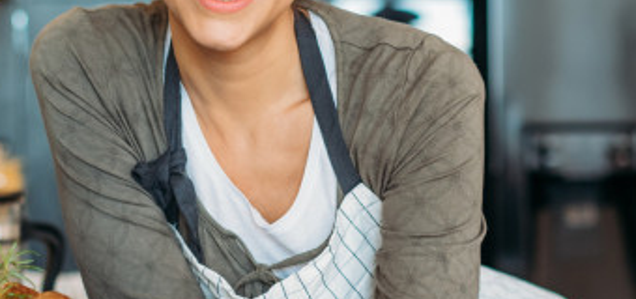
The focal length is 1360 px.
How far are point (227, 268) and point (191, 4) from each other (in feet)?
0.89

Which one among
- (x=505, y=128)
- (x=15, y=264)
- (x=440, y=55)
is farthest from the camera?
(x=505, y=128)

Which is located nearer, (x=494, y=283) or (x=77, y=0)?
(x=494, y=283)

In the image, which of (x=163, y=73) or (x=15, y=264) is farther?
(x=163, y=73)

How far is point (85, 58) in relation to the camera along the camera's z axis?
131 centimetres

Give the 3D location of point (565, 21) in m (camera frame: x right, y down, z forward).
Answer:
(0.61, -0.31, 3.35)

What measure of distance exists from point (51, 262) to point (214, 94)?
16.3 inches

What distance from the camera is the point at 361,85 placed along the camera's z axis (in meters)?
1.32

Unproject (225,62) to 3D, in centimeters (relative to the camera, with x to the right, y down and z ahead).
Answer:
(-9, -9, 136)

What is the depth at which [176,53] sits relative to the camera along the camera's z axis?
137 cm

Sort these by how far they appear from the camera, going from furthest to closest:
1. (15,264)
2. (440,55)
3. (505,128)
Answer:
(505,128), (440,55), (15,264)

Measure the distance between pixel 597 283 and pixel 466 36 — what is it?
711 mm

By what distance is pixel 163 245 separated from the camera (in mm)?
1209

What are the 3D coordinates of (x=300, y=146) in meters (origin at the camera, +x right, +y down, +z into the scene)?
(-0.02, 0.00, 1.38)

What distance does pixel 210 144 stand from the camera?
54.7 inches

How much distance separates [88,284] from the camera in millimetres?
1242

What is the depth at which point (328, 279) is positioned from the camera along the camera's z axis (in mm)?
1295

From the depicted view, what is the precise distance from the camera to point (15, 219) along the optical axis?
1786 millimetres

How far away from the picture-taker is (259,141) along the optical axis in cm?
140

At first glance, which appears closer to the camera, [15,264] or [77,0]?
[15,264]

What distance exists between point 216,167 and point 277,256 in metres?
0.12

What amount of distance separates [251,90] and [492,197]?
79.8 inches

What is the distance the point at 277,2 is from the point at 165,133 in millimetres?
178
